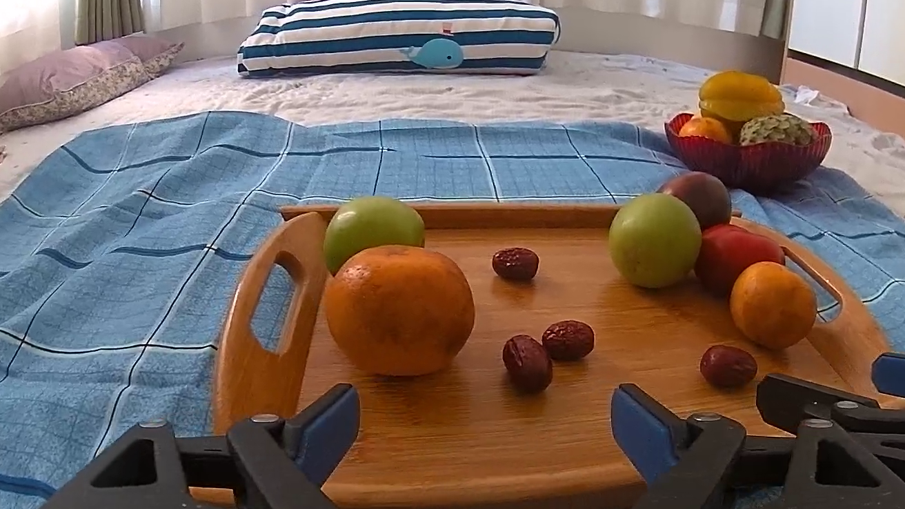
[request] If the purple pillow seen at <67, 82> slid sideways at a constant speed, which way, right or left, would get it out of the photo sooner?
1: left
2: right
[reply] 1
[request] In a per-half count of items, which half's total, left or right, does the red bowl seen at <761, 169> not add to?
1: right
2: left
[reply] 2
